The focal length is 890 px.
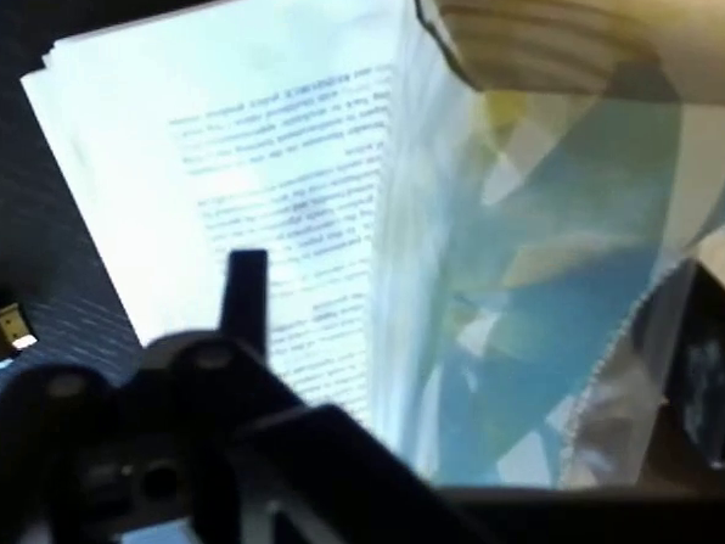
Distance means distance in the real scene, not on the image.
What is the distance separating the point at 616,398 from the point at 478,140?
55 millimetres

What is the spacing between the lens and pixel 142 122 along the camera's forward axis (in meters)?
0.262

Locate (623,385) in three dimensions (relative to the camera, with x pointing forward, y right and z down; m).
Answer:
(0.154, 0.043, 0.019)

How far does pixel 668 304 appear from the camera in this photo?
14.9cm

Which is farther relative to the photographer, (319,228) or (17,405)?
(319,228)

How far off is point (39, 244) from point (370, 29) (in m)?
0.126

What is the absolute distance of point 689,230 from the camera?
13.1 cm

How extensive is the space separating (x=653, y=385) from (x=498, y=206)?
0.048 meters

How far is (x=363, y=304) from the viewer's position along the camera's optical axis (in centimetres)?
29.5

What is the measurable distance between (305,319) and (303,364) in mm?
18

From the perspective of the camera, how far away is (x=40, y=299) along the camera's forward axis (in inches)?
11.50

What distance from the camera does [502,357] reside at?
0.141m

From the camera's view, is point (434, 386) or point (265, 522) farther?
point (434, 386)

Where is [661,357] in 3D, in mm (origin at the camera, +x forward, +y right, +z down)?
(155, 50, 14)

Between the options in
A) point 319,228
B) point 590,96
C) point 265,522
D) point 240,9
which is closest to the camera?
point 265,522

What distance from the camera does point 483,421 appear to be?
5.81 inches

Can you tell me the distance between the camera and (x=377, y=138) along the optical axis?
0.267 m

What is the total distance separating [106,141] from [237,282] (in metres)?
0.137

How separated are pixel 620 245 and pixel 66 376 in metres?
0.079

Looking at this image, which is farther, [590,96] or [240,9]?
[240,9]

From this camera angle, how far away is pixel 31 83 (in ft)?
0.837

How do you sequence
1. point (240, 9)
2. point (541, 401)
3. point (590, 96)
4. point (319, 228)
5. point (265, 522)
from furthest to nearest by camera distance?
point (319, 228), point (240, 9), point (541, 401), point (590, 96), point (265, 522)

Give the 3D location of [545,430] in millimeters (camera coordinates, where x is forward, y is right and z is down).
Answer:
(147, 29, 25)
